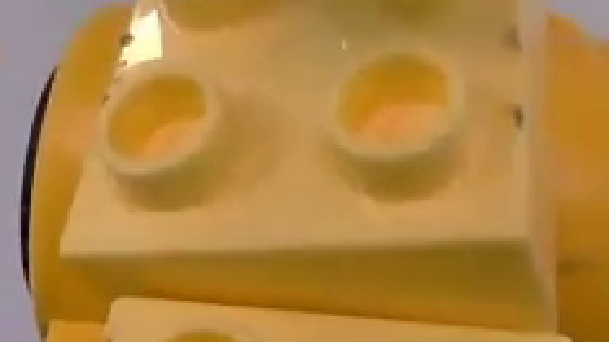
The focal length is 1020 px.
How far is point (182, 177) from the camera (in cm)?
7.3
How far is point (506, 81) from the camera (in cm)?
7.6
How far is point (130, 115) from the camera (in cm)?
7.8
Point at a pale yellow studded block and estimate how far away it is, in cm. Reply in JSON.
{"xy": [314, 143], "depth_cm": 7.5}
